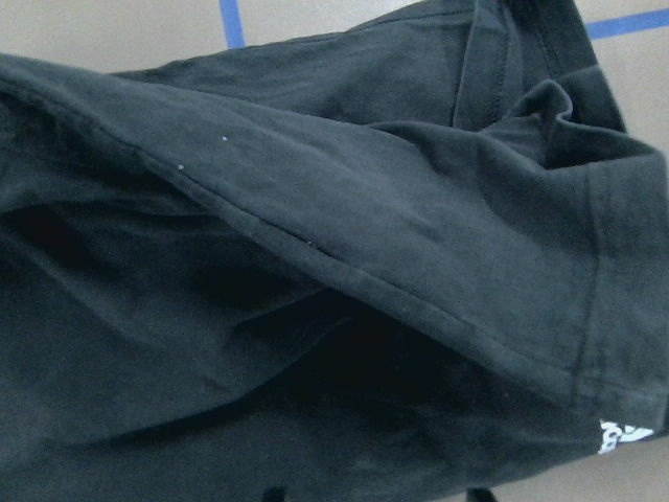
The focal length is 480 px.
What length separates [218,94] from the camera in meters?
0.26

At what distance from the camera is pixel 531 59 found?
0.25m

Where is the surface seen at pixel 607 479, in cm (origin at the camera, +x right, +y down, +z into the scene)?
(13.1, 11.1, 23.2)

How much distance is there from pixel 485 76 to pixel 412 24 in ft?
0.16

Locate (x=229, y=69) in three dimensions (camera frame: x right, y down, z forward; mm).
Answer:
(-57, -97, 259)

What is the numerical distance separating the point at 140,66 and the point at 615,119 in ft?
0.82

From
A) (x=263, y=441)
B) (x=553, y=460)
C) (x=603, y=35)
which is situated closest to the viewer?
(x=263, y=441)

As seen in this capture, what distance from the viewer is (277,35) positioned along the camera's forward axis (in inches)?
10.70

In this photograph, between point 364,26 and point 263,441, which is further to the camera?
point 364,26

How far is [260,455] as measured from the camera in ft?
0.72

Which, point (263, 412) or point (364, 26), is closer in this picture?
point (263, 412)

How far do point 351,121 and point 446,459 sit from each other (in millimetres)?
172

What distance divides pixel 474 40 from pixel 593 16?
2.98 inches

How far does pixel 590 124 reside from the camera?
0.24 m

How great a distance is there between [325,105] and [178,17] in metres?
0.11

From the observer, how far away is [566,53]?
0.822ft

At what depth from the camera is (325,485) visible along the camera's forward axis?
0.23 meters

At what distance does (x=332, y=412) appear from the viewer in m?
0.22

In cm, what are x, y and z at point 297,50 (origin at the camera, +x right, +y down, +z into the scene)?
(-2.1, -10.7, 26.0)

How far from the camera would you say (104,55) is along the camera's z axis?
0.27m

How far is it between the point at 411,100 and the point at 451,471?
183 mm

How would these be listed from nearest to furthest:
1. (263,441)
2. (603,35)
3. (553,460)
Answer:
1. (263,441)
2. (553,460)
3. (603,35)
